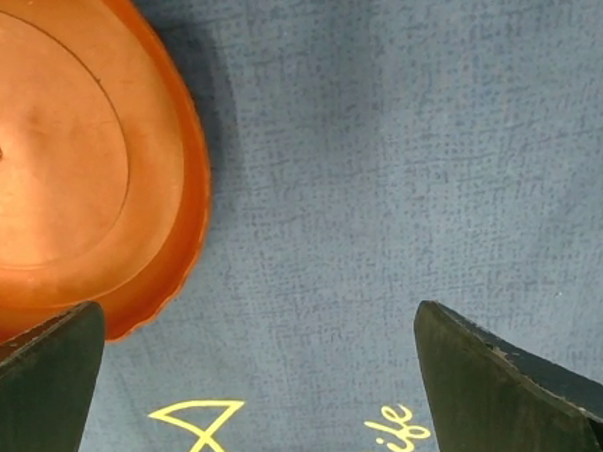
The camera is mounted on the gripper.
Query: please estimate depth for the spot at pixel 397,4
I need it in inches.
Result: The depth is 6.9 inches.
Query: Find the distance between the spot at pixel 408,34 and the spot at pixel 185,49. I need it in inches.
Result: Around 2.9 inches.
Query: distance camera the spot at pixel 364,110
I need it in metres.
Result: About 0.192 metres.
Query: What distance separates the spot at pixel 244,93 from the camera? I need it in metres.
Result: Roughly 0.189 metres.
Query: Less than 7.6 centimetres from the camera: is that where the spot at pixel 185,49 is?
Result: Nope
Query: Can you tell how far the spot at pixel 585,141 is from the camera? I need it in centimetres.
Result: Somewhere near 19.9 centimetres.
